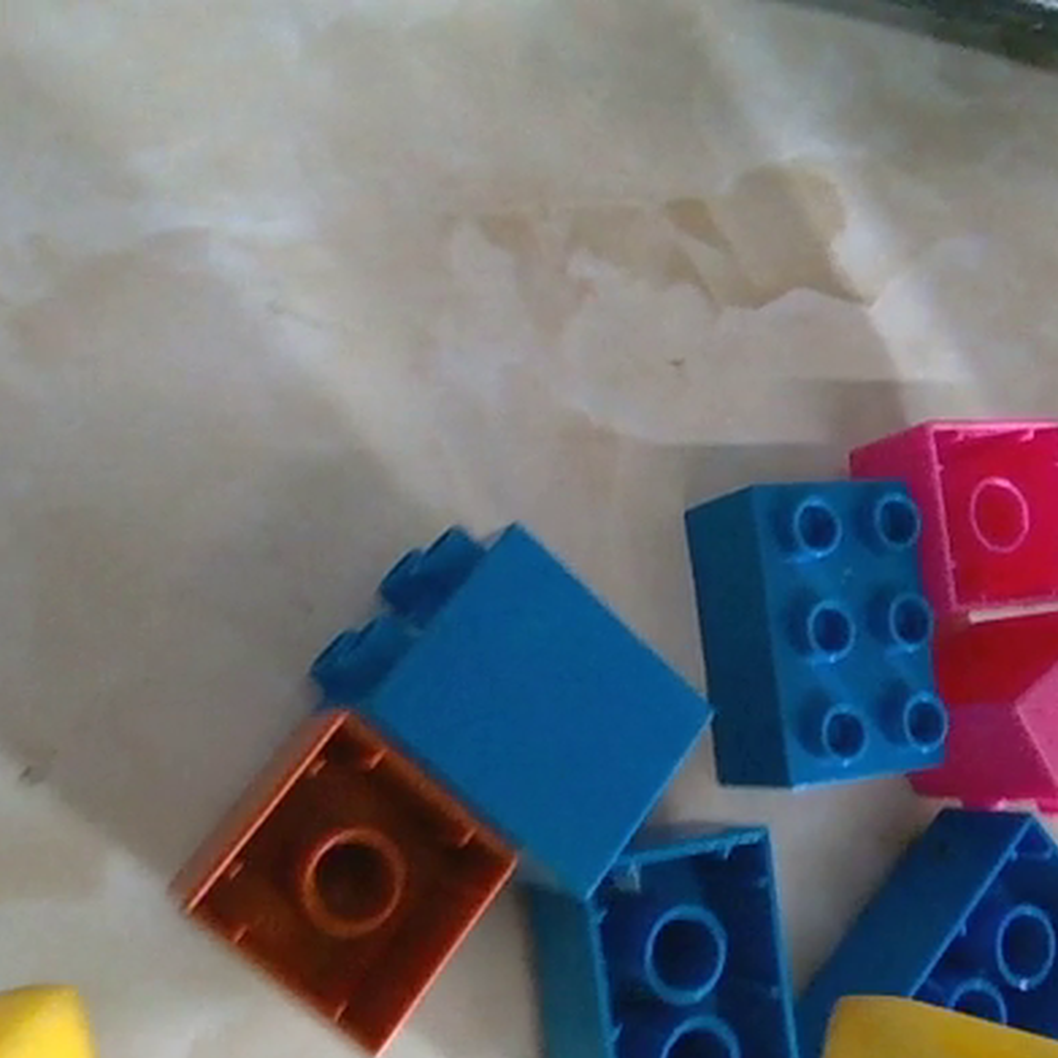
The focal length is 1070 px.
Which direction, left or right, would the blue lego at 496,675 need to go to end up on the other side of the blue brick at 813,615 as seen by the camera? Right.
After a horizontal flip of the picture, which one should I tell a viewer is the rightmost, the orange lego at 345,878 or the blue brick at 813,615? The orange lego.
